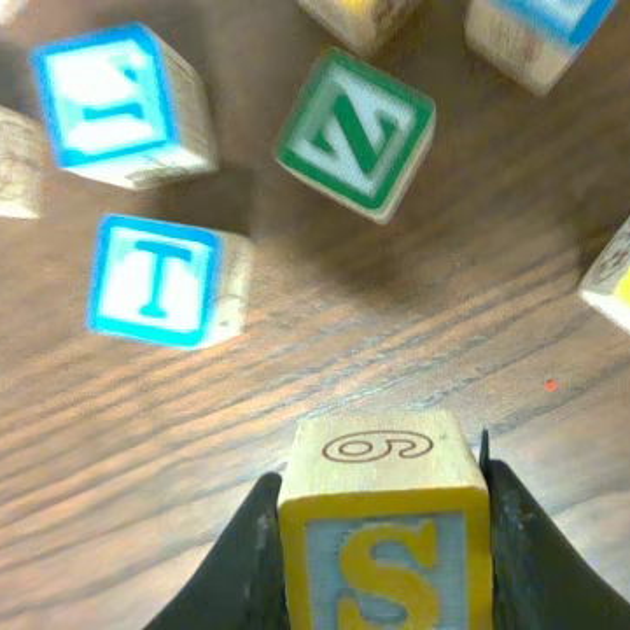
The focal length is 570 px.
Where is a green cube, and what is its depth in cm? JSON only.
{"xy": [359, 132], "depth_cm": 13.5}
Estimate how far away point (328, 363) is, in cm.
17.1
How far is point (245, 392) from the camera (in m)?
0.17
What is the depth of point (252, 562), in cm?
6.7
